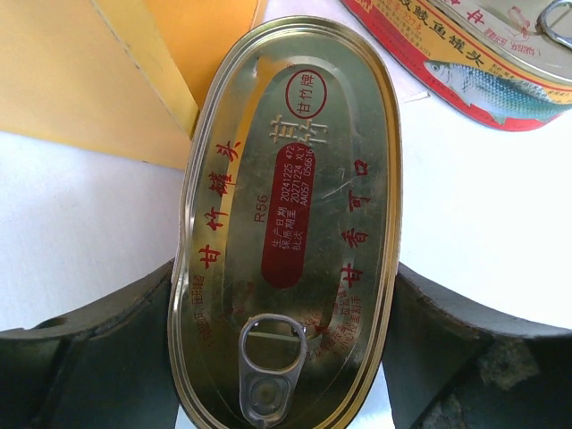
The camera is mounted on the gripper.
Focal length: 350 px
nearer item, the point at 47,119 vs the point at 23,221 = the point at 47,119
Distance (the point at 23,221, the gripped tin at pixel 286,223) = 13 cm
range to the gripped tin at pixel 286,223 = 12 cm
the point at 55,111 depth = 12 cm
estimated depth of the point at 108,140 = 14 cm
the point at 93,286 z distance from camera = 15 cm
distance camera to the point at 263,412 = 9 cm
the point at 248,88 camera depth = 13 cm
